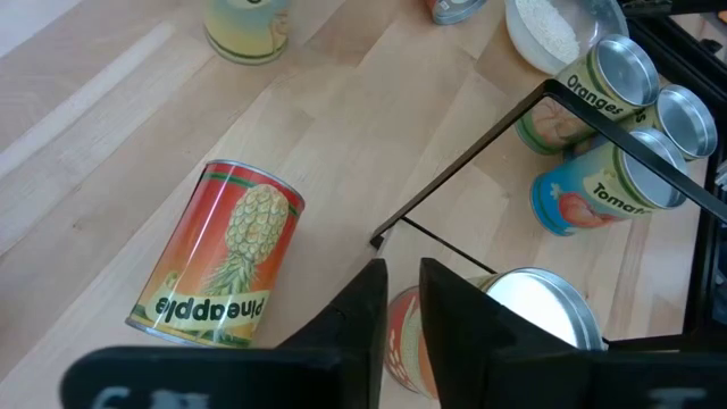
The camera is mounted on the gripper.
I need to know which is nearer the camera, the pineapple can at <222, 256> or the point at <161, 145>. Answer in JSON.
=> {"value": "pineapple can at <222, 256>"}
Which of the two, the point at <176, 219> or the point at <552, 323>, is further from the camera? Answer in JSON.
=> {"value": "point at <176, 219>"}
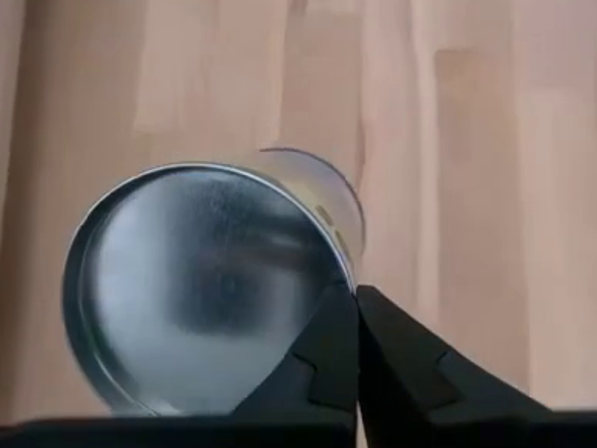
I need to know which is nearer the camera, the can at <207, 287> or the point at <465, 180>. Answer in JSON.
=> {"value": "can at <207, 287>"}
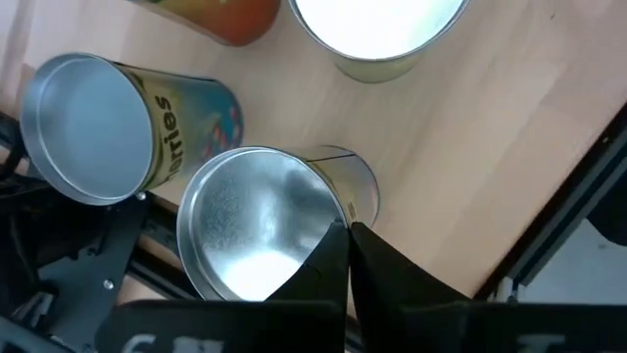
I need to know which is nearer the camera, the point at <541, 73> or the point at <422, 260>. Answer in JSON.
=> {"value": "point at <541, 73>"}
